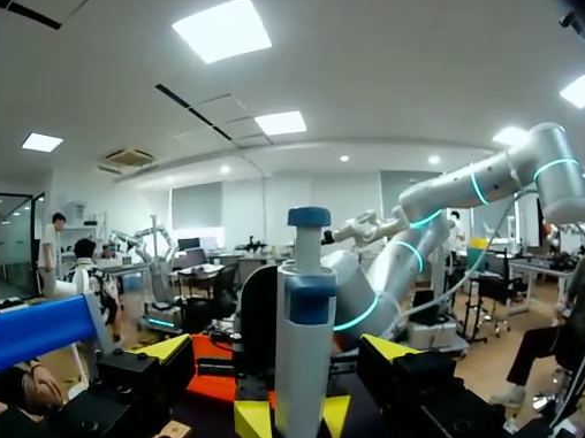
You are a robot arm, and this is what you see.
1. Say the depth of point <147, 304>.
9.7 feet.
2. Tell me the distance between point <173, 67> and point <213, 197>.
13.9 feet.
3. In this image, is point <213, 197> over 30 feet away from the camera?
No.
